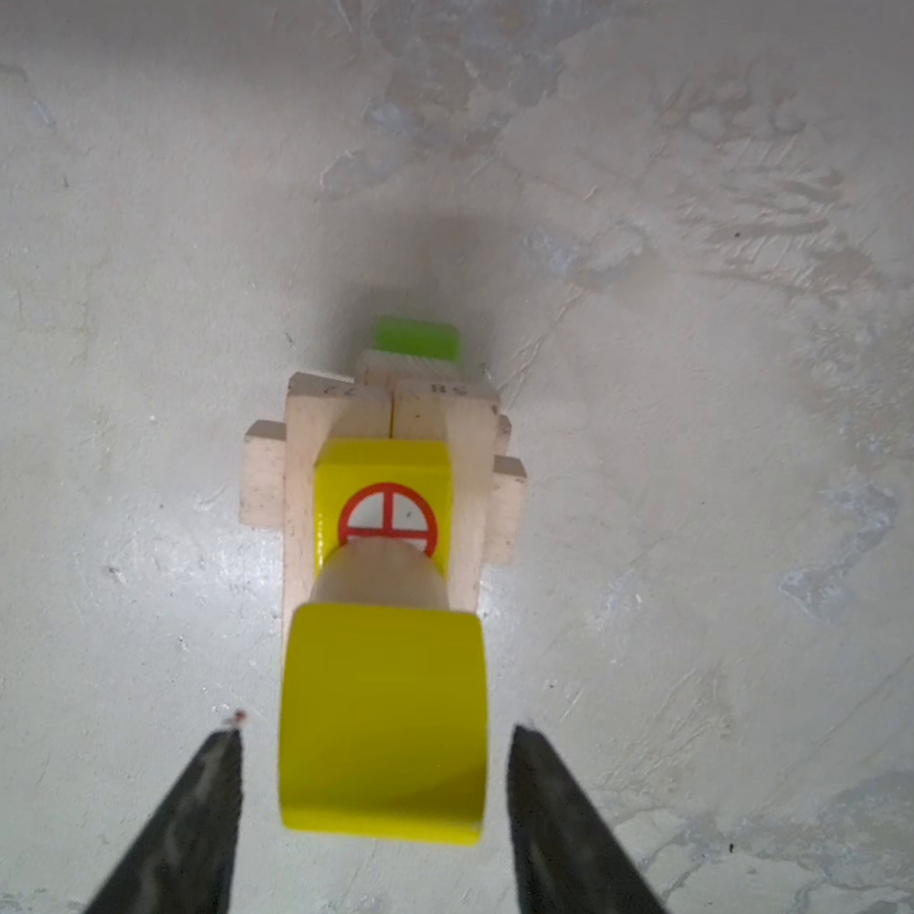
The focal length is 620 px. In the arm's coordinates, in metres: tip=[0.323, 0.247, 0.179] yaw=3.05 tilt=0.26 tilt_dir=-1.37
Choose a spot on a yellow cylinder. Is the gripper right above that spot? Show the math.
Yellow cylinder: at (383, 719)
Where the gripper would land: (369, 778)
Gap right in the image ~ 0.002 m
Gap up in the image ~ 0.012 m
Image right, in the arm's axes = (cos(yaw), sin(yaw)) = (cos(3.05), sin(3.05)) = (-0.996, 0.091)
Image up, in the arm's axes = (-sin(yaw), cos(yaw)) = (-0.091, -0.996)
Move = gap right * image right + gap up * image up = 0.002 * (-0.996, 0.091) + 0.012 * (-0.091, -0.996) = (-0.003, -0.012) m
Target = tip + move = (0.323, 0.247) + (-0.003, -0.012) = (0.320, 0.235) m
Distance to move = sqrt((-0.003)**2 + (-0.012)**2) = 0.012 m
Lined up (within 0.02 m)? 0.012 < 0.02, so yes
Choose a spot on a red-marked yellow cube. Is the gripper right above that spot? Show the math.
Red-marked yellow cube: at (383, 503)
Where the gripper would land: (369, 778)
Gap right in the image ~ 0.000 m
Gap up in the image ~ 0.027 m
Image right, in the arm's axes = (cos(yaw), sin(yaw)) = (cos(3.05), sin(3.05)) = (-0.996, 0.091)
Image up, in the arm's axes = (-sin(yaw), cos(yaw)) = (-0.091, -0.996)
Move = gap right * image right + gap up * image up = 0.000 * (-0.996, 0.091) + 0.027 * (-0.091, -0.996) = (-0.002, -0.027) m
Target = tip + move = (0.323, 0.247) + (-0.002, -0.027) = (0.321, 0.220) m
Distance to move = sqrt((-0.002)**2 + (-0.027)**2) = 0.027 m
Lined up (within 0.02 m)? 0.027 >= 0.02, so no
